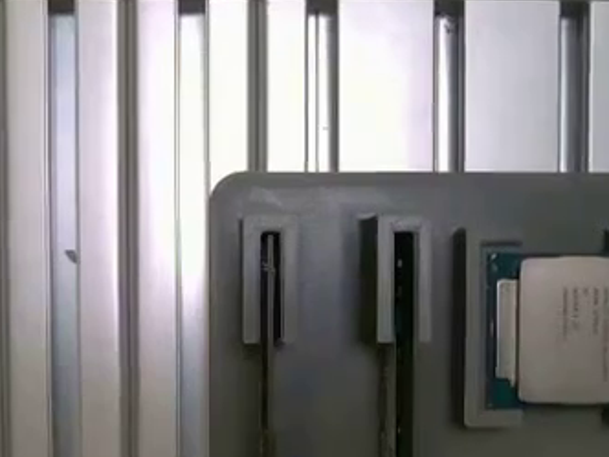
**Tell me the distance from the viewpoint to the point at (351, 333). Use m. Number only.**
0.218

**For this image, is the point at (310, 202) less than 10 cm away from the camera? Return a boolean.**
False

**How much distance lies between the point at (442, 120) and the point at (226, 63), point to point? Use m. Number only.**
0.070

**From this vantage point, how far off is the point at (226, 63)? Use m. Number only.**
0.230

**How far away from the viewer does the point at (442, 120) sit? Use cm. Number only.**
23.7

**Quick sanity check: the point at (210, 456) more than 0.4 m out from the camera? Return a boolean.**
False

